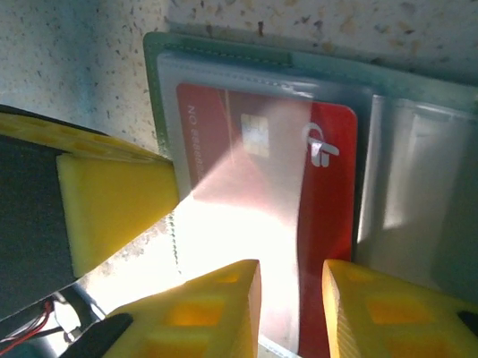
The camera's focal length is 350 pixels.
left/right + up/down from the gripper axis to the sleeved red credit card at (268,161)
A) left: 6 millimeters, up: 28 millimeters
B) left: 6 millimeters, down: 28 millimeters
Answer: A) left: 6 millimeters, up: 28 millimeters
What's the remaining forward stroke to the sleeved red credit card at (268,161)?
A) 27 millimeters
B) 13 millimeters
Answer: B) 13 millimeters
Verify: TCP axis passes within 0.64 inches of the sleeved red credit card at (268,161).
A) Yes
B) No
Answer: B) No
